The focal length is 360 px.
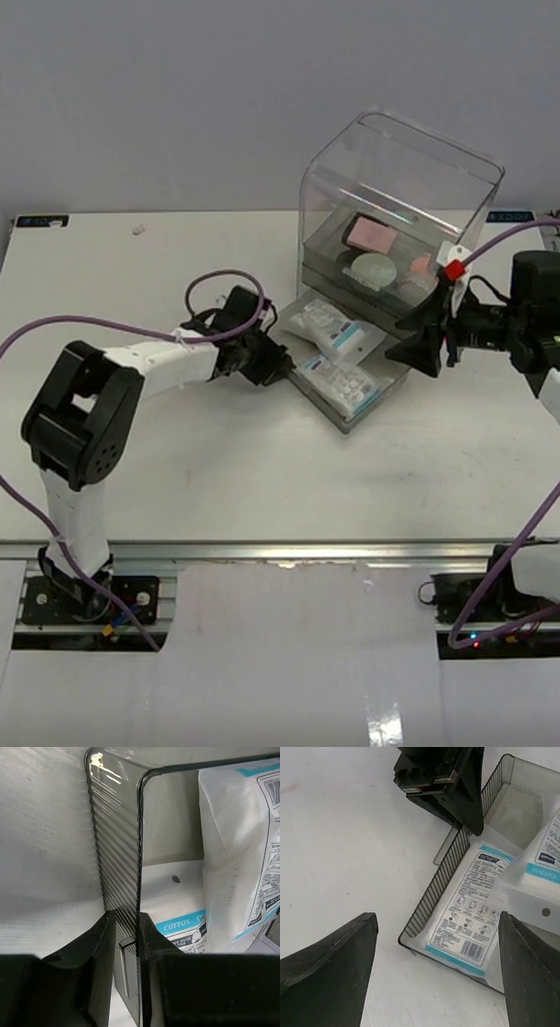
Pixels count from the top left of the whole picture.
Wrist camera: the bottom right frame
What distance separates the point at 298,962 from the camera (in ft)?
0.31

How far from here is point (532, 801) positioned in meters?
0.42

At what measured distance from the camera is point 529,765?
426mm

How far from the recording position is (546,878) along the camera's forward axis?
0.32 m

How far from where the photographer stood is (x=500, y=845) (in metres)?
0.40

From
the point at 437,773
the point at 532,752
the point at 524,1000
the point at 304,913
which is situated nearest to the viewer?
the point at 524,1000

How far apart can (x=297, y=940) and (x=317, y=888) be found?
2.43 inches

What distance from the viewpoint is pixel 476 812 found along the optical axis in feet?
1.17

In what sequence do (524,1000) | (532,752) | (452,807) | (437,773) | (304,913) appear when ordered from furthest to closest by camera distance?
(532,752), (304,913), (452,807), (437,773), (524,1000)

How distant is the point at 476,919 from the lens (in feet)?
1.08

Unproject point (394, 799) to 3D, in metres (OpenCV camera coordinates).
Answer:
(-0.032, -0.110, 0.449)

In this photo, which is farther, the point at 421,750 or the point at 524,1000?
the point at 421,750

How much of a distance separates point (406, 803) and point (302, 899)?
168mm

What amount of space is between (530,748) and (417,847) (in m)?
0.20

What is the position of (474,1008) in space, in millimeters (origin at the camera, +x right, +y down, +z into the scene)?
(54, 120, 349)

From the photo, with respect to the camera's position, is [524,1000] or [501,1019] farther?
[501,1019]

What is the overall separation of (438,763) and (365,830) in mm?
158

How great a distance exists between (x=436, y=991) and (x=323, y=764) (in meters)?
0.33

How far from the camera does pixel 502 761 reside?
419mm

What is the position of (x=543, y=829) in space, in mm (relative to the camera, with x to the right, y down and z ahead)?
(124, -58, 347)

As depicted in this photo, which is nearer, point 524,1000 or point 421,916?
point 524,1000

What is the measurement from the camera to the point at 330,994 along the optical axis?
0.10 m

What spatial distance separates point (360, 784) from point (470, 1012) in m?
0.31
